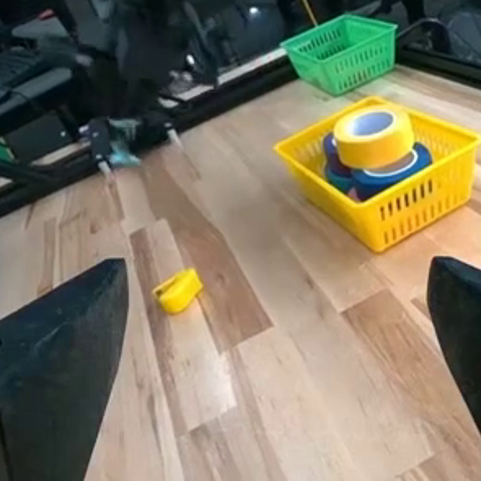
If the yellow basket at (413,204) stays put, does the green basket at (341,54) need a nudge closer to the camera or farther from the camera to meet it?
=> closer
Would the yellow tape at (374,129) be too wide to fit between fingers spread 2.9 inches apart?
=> no
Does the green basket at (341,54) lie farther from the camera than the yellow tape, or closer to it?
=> farther
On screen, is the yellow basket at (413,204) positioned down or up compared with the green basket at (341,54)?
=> down
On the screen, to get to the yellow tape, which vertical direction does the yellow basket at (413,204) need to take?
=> up
